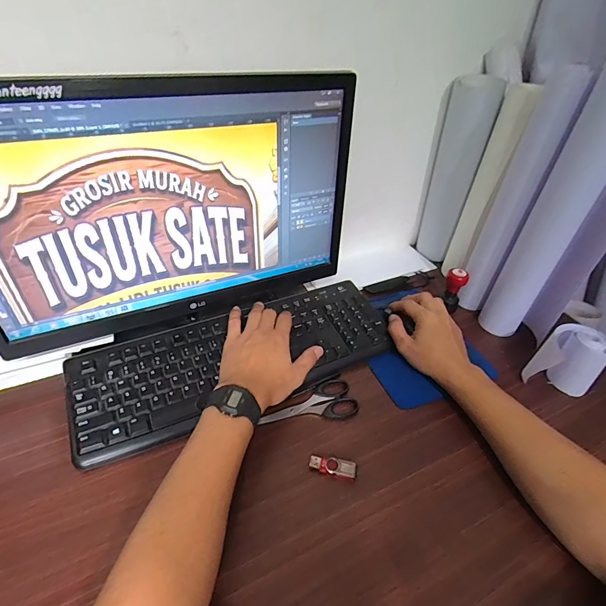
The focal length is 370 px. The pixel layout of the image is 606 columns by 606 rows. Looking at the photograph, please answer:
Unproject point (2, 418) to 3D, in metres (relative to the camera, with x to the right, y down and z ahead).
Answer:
(-0.368, 0.142, 0.453)

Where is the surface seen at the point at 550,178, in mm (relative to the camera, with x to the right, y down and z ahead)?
(324, -163, 485)

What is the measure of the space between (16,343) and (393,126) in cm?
69.1

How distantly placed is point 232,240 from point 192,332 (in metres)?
0.15

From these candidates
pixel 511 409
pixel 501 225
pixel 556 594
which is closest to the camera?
pixel 556 594

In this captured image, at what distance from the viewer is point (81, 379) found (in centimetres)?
45.9

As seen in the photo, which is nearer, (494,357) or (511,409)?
(511,409)

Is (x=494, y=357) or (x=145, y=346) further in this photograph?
(x=494, y=357)

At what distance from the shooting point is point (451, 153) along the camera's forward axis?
0.64 meters

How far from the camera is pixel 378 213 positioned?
0.81m

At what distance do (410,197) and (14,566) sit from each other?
77.8 centimetres

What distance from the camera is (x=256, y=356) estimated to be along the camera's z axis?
432 mm

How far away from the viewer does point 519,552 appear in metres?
0.36

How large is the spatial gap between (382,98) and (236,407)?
25.13 inches

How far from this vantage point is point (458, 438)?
0.46 meters

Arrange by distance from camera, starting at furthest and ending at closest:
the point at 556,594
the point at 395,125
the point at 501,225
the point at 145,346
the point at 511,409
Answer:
1. the point at 395,125
2. the point at 501,225
3. the point at 145,346
4. the point at 511,409
5. the point at 556,594

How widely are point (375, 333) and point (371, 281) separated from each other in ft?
1.15

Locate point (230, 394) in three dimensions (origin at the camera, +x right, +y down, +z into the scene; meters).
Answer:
(-0.073, 0.092, 0.374)

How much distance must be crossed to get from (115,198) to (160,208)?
45mm

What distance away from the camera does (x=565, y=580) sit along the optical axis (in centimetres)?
34.7

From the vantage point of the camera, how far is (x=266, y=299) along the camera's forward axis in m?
0.62

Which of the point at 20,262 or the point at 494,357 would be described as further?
the point at 494,357

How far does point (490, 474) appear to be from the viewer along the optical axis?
429 mm
